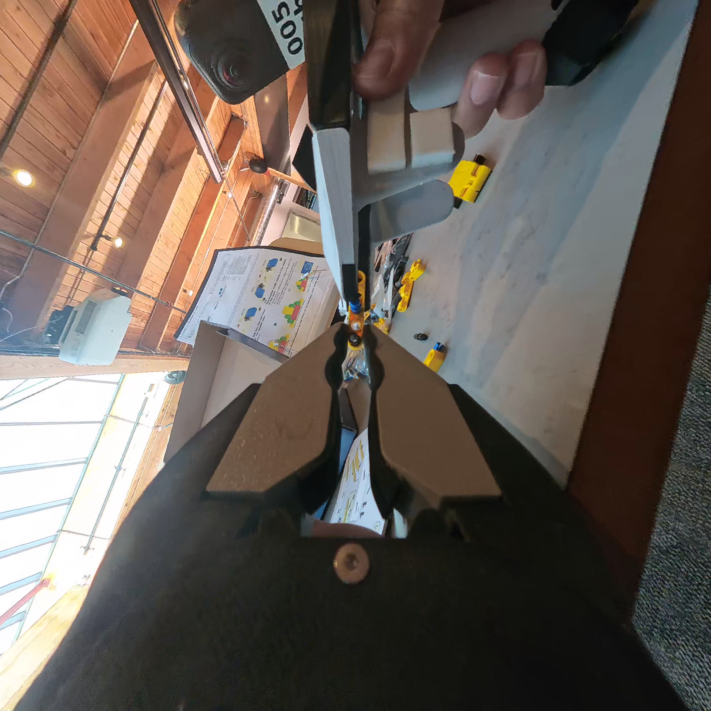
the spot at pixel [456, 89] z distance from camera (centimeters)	14.0
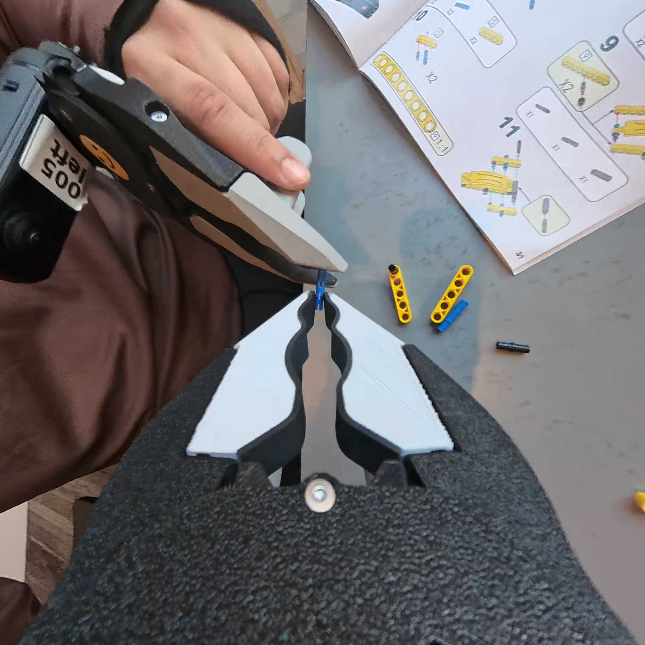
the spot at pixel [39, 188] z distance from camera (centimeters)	13.4
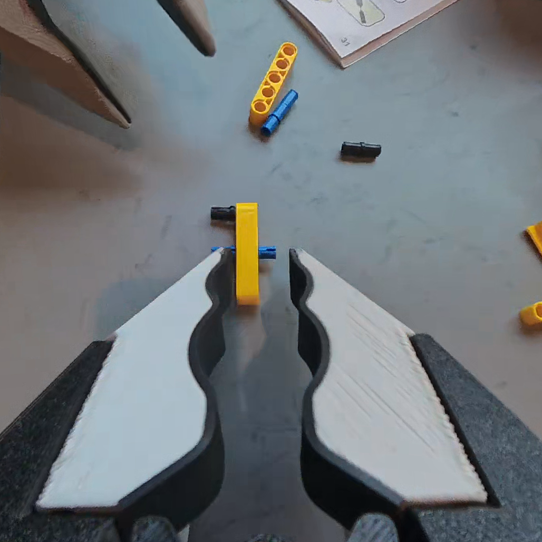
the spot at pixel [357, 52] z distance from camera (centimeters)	20.3
